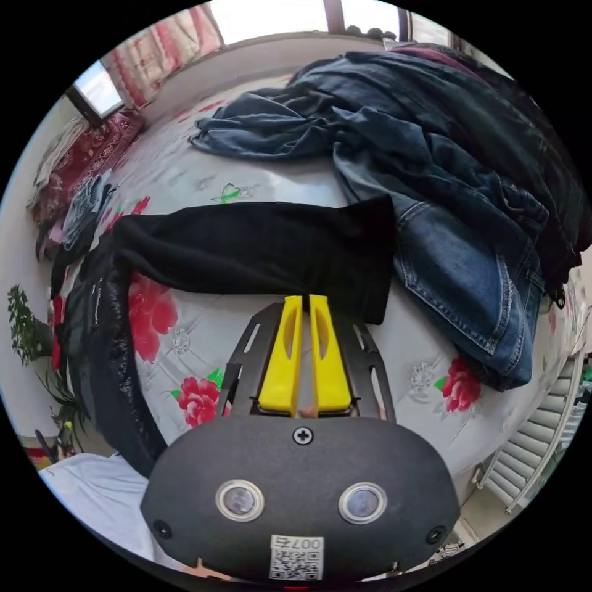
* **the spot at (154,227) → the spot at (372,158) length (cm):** 33.3
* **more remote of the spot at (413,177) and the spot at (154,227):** spot at (154,227)
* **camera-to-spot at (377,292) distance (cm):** 16.5
